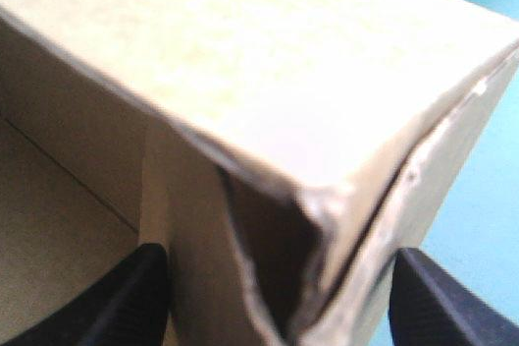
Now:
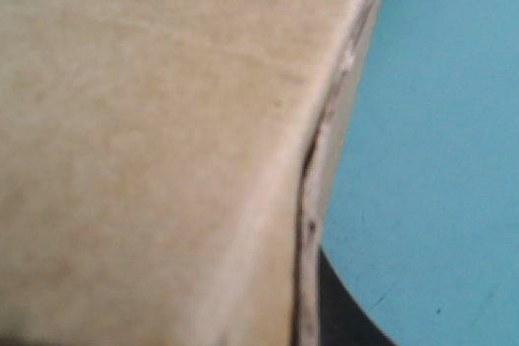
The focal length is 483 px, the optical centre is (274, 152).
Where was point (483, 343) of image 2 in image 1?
out of view
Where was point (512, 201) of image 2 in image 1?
out of view
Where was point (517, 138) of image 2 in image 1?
out of view
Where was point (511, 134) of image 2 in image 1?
out of view
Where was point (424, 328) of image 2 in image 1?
out of view
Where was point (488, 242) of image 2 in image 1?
out of view
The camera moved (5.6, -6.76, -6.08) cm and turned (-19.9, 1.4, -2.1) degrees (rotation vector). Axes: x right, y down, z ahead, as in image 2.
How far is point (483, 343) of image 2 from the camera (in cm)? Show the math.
In image 1: out of view, so can't triangulate
Depth by eye ≈ 31.1 cm
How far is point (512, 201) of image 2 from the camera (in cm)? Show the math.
In image 1: out of view, so can't triangulate
Depth by eye ≈ 34.7 cm
